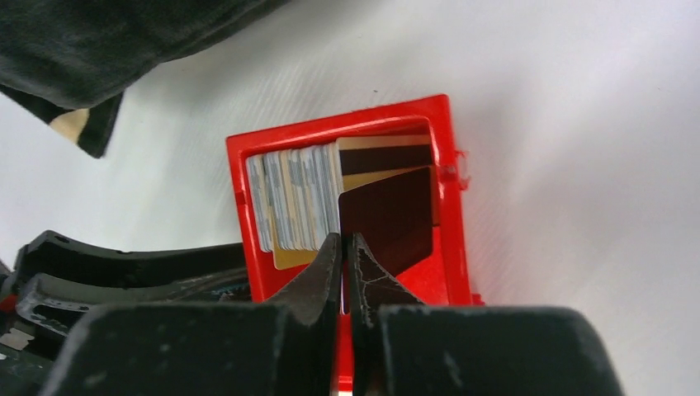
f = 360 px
Question: Less than 40 centimeters from the camera: is that where the spot at pixel (x=615, y=176) is?
(A) Yes
(B) No
Answer: A

Question: What's the camera depth reading for the spot at pixel (x=163, y=59)?
(A) 39.7 centimeters
(B) 20.6 centimeters
Answer: B

Question: Need depth of the spot at pixel (x=418, y=34) from the camera.
(A) 10.1 centimeters
(B) 22.2 centimeters
Answer: B

Question: Which one is less deep in the scene, the spot at pixel (x=235, y=105) or the spot at pixel (x=664, y=104)?
(A) the spot at pixel (x=664, y=104)
(B) the spot at pixel (x=235, y=105)
Answer: A

